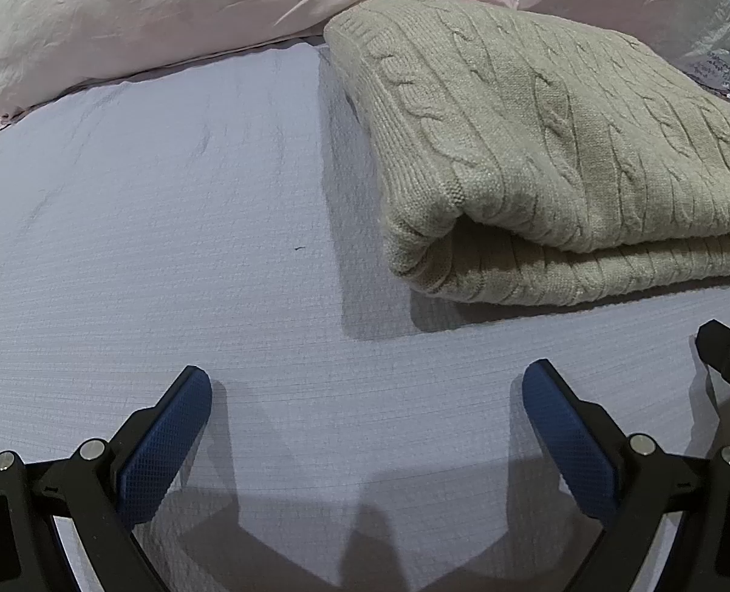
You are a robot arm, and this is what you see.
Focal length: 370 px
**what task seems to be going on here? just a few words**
folding or handling knitwear

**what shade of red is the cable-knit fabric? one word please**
cream

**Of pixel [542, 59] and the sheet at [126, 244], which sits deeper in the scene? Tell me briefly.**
The sheet at [126, 244], I'd say.

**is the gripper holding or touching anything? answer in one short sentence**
no, its fingers are open and there's nothing between them.

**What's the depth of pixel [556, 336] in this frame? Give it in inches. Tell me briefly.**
It's 4.7 inches away.

